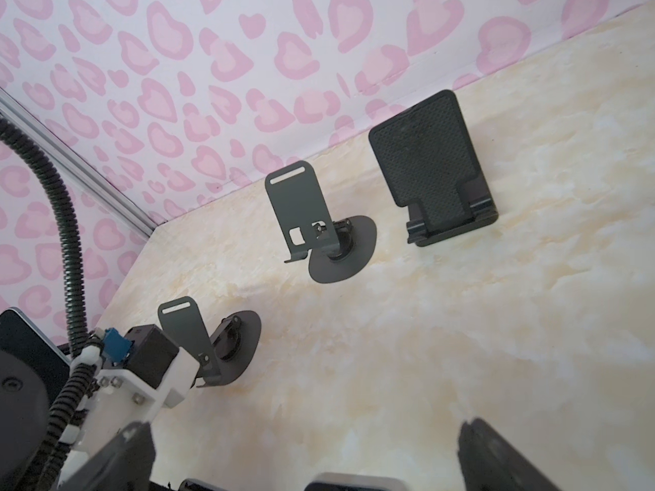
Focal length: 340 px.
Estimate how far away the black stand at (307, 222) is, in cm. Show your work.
Physical size ≈ 12.1 cm
Endpoints: (265, 184), (361, 269)
Size in the image = sqrt((361 - 265)^2 + (269 - 184)^2) = 128 px
Distance = focal length * physical size / size in the image = 340 * 12.1 / 128 = 32.1 cm
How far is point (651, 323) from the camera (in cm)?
18.3
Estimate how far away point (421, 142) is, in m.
0.265
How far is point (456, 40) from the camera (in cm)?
41.2
